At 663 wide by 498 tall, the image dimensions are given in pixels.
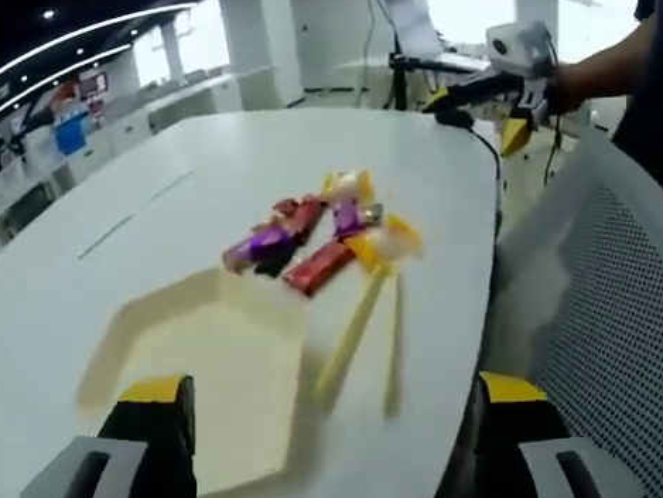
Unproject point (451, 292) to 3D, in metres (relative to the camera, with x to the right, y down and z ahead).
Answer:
(0.112, 0.040, 0.262)

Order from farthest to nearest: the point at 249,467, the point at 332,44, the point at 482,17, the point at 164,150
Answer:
the point at 332,44
the point at 482,17
the point at 164,150
the point at 249,467

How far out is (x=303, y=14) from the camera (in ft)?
12.585

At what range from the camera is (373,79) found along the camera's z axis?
1.993 m

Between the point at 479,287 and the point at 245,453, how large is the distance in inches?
9.61

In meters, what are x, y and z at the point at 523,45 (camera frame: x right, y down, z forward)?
(0.219, -0.232, 0.229)

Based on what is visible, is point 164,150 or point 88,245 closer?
point 88,245

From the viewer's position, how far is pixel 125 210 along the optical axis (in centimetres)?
49.9

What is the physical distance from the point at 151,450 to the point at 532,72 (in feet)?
1.410

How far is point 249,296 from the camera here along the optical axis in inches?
10.05

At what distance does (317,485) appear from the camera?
0.148 m

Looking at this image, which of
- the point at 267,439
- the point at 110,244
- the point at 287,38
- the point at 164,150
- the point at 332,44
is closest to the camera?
the point at 267,439

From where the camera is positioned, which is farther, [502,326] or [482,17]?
[482,17]

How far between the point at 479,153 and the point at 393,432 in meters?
0.500

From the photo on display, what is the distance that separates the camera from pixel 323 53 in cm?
418.2

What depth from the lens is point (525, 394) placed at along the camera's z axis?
0.081 m

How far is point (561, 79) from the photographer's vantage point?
0.249 meters

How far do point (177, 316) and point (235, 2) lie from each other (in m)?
4.719

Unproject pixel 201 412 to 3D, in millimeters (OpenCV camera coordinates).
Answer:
(-100, 125, 189)

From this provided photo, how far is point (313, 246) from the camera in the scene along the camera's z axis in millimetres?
335

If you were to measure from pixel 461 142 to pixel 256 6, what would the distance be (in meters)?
4.195

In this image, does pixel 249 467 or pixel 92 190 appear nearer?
pixel 249 467

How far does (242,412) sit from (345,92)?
500.7 centimetres
